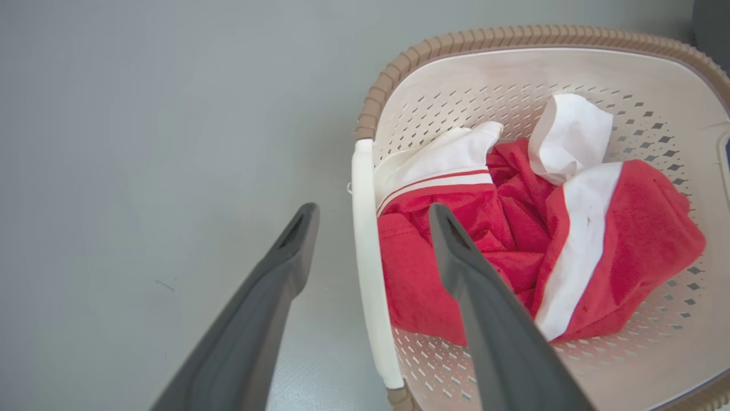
Taking depth into account, point (140, 120) and the garment @ (627, 228) are 41.8 cm apart.
The camera sees the garment @ (627, 228) at a depth of 18.4 cm.
From the camera's viewpoint, the farther of point (566, 237) and point (159, 338) is point (159, 338).
